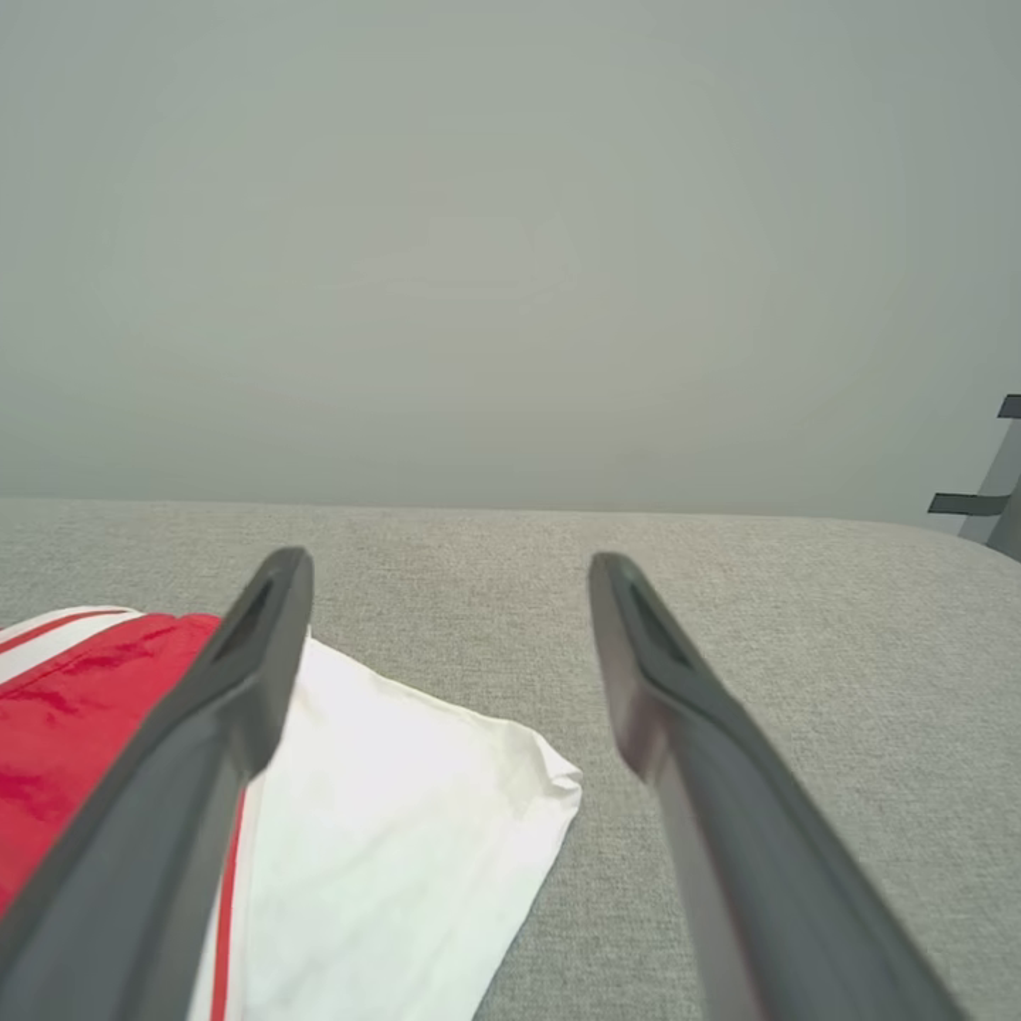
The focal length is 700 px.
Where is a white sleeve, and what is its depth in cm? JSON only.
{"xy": [419, 796], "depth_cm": 22.9}
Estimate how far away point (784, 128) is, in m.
0.431
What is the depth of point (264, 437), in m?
0.589
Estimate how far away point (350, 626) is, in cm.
30.2
